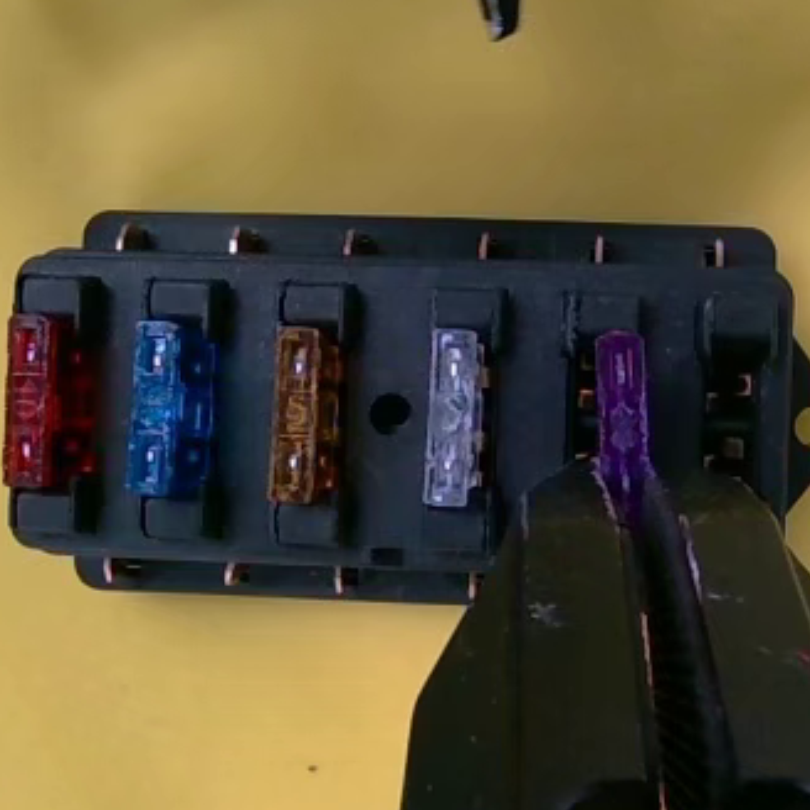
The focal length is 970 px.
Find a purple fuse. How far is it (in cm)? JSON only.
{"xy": [618, 411], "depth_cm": 10.6}
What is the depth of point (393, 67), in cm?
14.1
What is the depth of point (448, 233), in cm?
13.3
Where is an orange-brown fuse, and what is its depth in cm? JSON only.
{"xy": [304, 416], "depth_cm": 11.8}
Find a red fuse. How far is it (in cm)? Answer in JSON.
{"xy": [40, 403], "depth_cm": 11.8}
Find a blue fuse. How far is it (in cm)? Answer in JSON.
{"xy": [166, 411], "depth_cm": 11.8}
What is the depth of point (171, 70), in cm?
14.3
